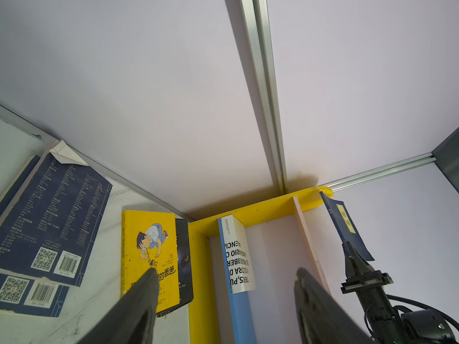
> With x increasing to the right across the image, is the x-coordinate of the dark book at <38, 242> greater than that of the yellow book at <149, 231>?
no
> Is the dark book at <38, 242> in the direction the gripper goes when it moves right in the camera image?
no
> If you ran a tape measure from the lens to each object, which of the yellow book at <149, 231> or the dark book at <38, 242> would give the smaller reading?
the dark book
